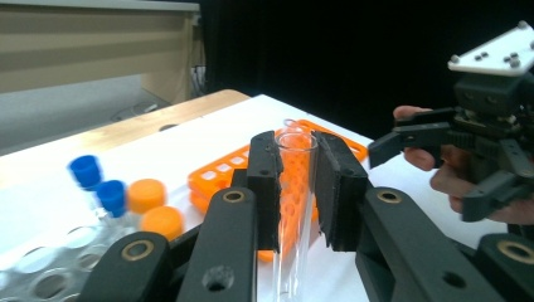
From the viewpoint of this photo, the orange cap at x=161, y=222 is 128 millimetres away.
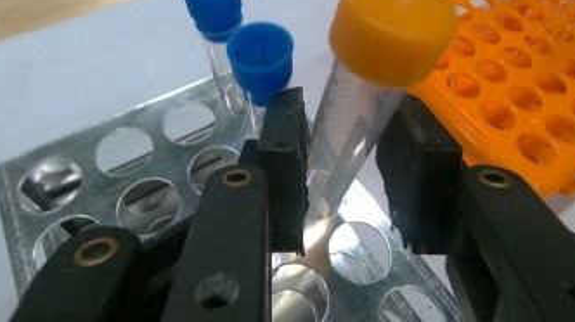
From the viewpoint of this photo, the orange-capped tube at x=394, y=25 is 57 millimetres away.
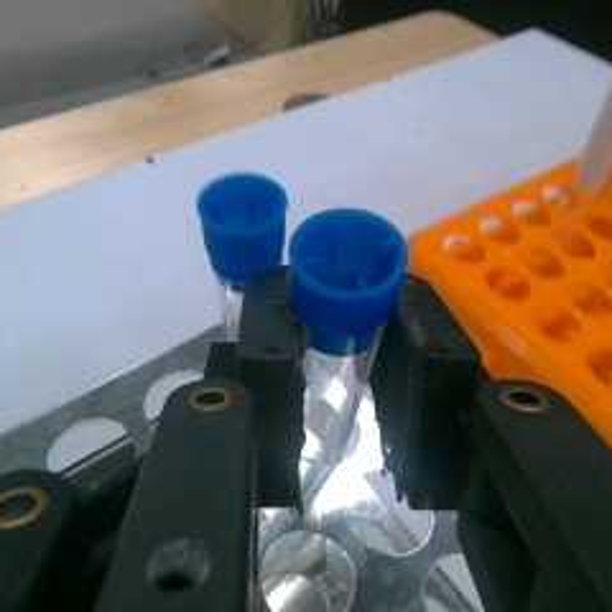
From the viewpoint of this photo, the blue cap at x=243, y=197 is 90 millimetres away.
